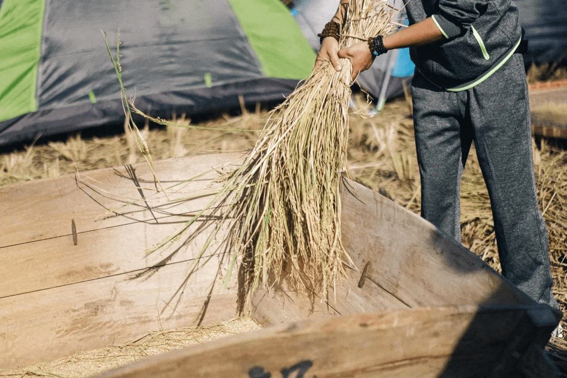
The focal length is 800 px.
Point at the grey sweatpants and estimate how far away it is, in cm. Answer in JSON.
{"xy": [496, 163], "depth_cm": 261.7}
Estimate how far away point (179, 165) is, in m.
2.95
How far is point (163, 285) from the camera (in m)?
2.99
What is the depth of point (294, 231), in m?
2.84
